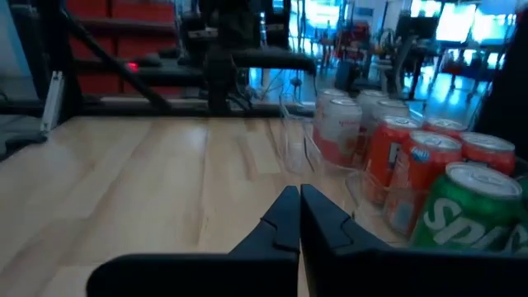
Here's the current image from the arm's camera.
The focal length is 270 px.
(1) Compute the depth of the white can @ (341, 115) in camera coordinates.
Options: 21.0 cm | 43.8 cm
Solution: 43.8 cm
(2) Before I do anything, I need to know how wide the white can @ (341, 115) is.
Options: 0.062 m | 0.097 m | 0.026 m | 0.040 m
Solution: 0.062 m
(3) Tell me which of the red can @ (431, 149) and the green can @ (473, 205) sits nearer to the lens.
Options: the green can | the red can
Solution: the green can
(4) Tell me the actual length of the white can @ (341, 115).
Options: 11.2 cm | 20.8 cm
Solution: 11.2 cm
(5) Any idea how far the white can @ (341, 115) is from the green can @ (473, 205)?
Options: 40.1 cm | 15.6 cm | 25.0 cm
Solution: 25.0 cm
